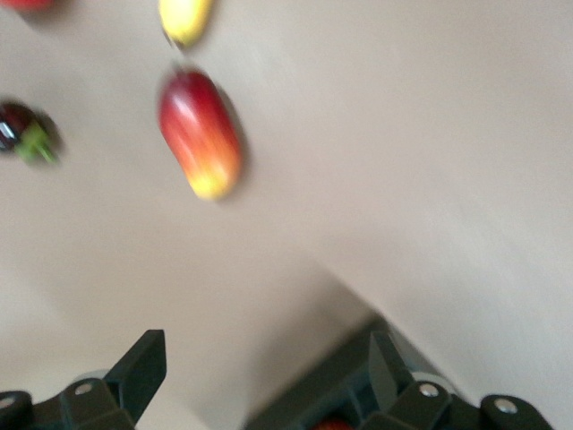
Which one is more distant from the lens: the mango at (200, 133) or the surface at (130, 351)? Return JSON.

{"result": "mango at (200, 133)"}

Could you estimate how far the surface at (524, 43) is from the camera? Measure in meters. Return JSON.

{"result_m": 0.318}

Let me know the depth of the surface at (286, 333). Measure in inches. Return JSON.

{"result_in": 15.6}

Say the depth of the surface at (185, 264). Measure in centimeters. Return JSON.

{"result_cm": 39.8}

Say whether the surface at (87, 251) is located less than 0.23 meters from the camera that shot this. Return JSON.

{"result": false}

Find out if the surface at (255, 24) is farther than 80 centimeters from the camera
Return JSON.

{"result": false}

